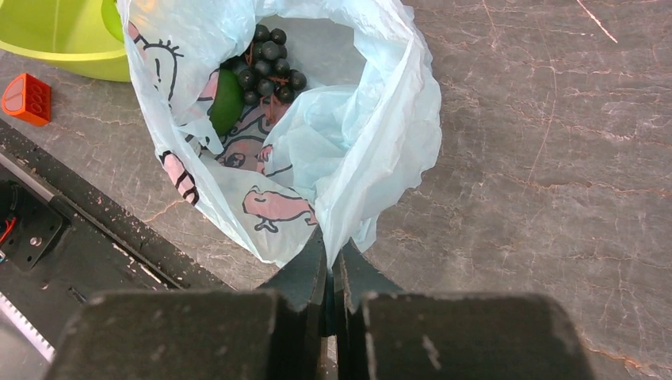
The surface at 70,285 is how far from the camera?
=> about 363 millimetres
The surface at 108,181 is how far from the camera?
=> about 401 millimetres
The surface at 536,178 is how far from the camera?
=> about 288 millimetres
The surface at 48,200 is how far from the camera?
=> about 409 millimetres
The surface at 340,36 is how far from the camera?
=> about 364 millimetres
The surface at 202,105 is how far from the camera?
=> about 275 millimetres
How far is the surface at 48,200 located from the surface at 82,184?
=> about 43 millimetres
